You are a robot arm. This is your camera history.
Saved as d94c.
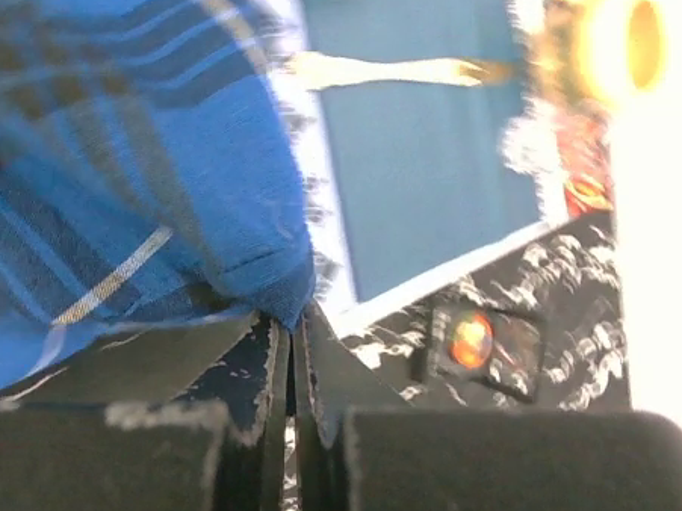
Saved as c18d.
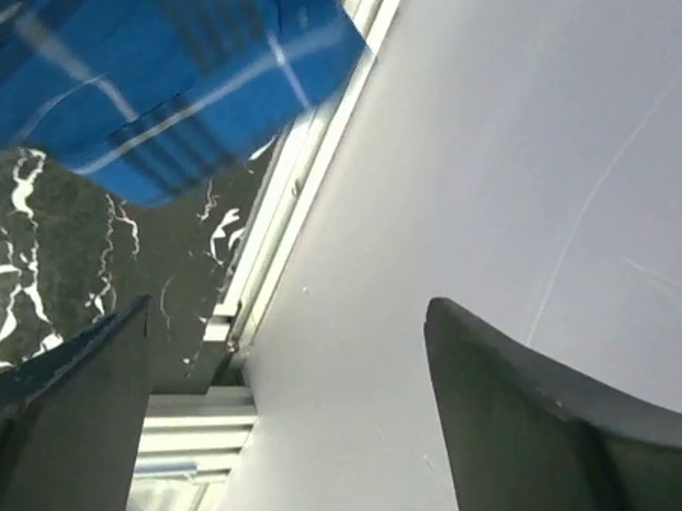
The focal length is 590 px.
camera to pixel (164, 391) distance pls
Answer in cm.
42.3 centimeters
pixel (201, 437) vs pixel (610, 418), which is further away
pixel (201, 437)
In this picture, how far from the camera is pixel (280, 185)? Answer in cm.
33.5 centimeters
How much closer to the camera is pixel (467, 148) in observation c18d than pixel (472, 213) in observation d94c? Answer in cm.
24.4 centimeters
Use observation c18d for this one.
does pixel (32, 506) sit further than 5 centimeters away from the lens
yep
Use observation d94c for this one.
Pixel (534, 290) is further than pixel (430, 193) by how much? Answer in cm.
9.4 centimeters
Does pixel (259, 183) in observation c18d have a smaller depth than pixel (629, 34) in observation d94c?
yep
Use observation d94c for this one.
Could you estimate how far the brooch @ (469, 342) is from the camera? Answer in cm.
50.3 centimeters
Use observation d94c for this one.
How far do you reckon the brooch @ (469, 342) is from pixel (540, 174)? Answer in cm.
17.3 centimeters
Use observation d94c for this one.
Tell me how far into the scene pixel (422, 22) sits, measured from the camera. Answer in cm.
45.3 centimeters
